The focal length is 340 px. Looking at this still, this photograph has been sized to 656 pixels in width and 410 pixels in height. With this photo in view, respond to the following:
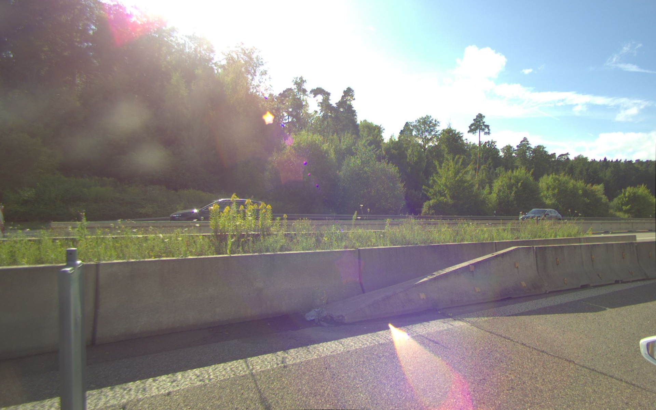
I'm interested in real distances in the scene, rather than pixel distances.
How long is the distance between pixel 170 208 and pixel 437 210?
2645 cm

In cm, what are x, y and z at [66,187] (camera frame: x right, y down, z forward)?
(-1812, -135, 2310)

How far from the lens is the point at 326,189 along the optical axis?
90.6 ft

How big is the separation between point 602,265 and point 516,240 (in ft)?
5.81

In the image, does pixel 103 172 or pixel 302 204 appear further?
pixel 103 172

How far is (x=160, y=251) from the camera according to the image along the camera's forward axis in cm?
472

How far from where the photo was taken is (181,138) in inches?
1618

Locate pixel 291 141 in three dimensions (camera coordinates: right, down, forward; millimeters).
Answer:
(-3113, -5103, 27132)

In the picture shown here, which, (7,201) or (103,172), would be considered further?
(103,172)

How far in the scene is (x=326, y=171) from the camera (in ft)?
90.4

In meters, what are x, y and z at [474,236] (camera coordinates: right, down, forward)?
(3.11, 0.61, 7.25)

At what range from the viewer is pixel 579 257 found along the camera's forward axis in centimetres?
705

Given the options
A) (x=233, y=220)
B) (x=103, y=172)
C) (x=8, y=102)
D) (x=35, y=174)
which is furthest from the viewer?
(x=8, y=102)

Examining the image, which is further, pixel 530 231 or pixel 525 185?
pixel 525 185

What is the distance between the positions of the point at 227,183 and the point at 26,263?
42.7 meters

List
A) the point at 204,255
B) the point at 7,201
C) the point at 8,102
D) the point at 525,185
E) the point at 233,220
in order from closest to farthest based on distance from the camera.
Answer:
the point at 204,255, the point at 233,220, the point at 7,201, the point at 8,102, the point at 525,185

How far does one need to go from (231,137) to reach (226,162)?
3.29 m

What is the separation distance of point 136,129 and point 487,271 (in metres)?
41.4

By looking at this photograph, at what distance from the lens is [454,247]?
21.6ft

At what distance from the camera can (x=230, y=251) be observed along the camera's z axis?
501cm

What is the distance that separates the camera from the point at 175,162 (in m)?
34.1

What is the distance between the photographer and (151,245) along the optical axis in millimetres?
4643

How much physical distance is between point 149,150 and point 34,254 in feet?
118
